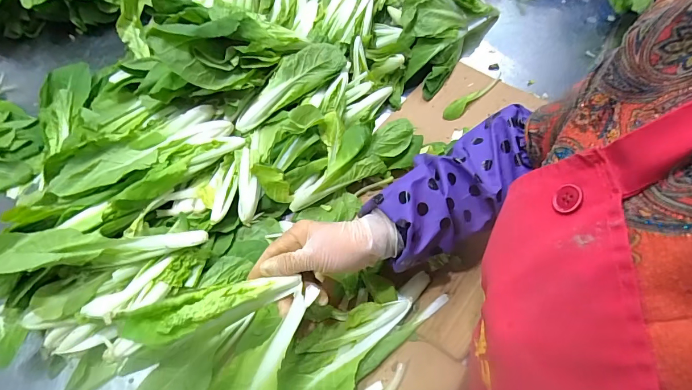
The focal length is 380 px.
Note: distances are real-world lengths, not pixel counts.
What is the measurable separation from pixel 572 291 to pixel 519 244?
48mm

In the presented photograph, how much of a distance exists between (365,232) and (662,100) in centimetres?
24.7

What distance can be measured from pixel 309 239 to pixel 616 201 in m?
0.248

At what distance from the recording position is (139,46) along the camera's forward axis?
0.542 m

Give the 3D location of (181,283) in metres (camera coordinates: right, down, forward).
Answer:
(-0.174, 0.093, 0.408)

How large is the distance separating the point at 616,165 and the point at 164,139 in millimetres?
469

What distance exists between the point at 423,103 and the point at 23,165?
0.594m

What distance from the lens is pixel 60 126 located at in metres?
0.539

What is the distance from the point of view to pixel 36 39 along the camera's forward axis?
683mm

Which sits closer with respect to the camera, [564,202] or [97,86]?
[564,202]

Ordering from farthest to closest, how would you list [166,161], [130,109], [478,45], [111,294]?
[478,45] → [130,109] → [166,161] → [111,294]

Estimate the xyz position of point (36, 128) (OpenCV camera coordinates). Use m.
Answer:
(-0.451, -0.098, 0.558)

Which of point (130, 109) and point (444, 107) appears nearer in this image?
point (130, 109)

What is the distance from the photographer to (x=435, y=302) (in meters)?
0.444

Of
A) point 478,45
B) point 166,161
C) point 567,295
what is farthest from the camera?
point 478,45

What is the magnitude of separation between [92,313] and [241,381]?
0.544ft

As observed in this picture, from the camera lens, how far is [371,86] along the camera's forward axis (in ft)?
1.904

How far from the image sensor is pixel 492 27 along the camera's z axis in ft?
2.245

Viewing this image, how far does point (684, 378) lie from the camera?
16.2 cm

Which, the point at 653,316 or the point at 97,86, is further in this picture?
the point at 97,86

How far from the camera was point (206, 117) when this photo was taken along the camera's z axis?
19.44 inches

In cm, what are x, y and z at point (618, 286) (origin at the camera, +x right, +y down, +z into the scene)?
(14.3, 4.8, 19.6)

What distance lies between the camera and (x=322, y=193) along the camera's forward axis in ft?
1.638
